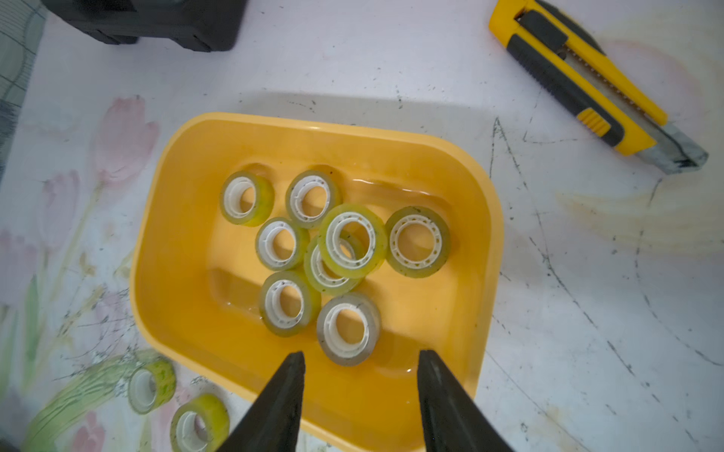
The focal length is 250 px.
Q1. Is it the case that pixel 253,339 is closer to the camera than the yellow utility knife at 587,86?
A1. Nope.

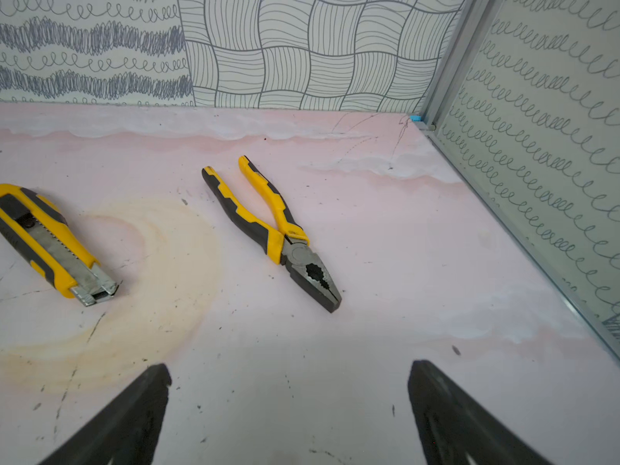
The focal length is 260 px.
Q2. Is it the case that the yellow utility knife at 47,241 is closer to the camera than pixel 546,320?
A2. Yep.

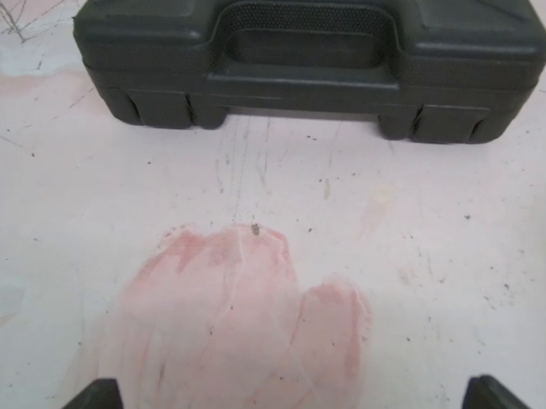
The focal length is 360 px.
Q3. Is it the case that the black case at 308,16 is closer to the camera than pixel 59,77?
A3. Yep.

